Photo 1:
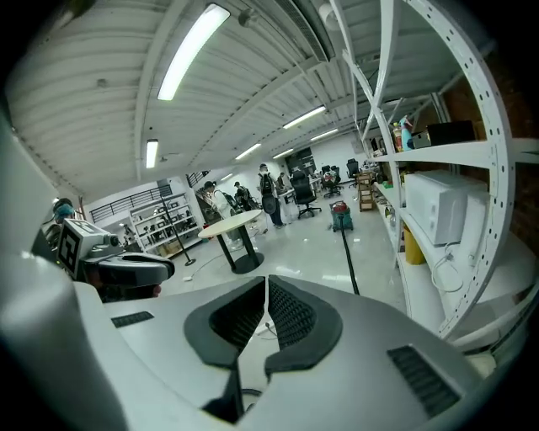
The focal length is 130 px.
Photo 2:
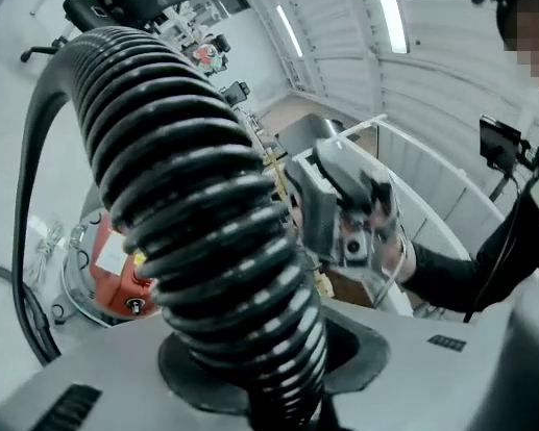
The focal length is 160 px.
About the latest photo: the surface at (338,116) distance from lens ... 2.74 m
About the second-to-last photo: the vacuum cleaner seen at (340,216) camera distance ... 1.90 m
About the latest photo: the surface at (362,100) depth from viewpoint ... 2.38 m
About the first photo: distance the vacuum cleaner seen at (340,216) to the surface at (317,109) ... 2.62 m
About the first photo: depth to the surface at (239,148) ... 4.64 m
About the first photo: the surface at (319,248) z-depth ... 1.75 m
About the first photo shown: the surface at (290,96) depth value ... 2.29 m
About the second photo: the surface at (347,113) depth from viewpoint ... 2.58 m
